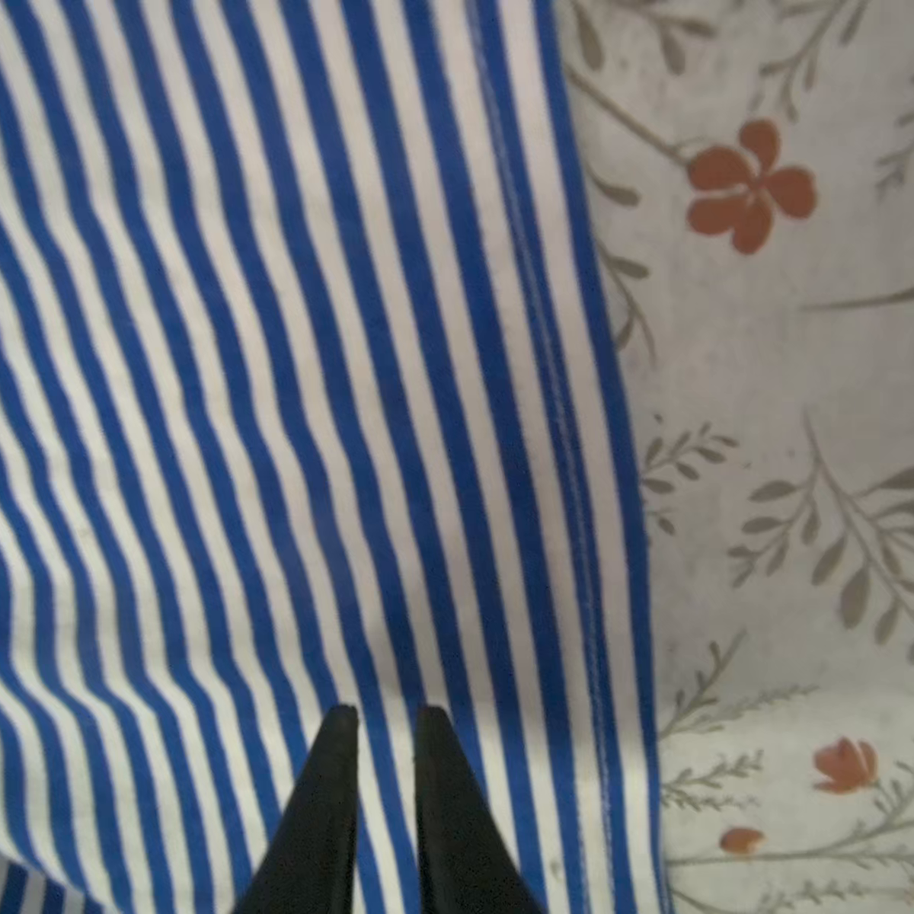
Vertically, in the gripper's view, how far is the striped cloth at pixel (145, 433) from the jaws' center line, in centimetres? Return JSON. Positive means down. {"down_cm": -4.5}
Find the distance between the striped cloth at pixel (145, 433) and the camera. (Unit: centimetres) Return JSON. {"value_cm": 10.3}
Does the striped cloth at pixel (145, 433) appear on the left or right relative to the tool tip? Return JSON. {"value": "left"}
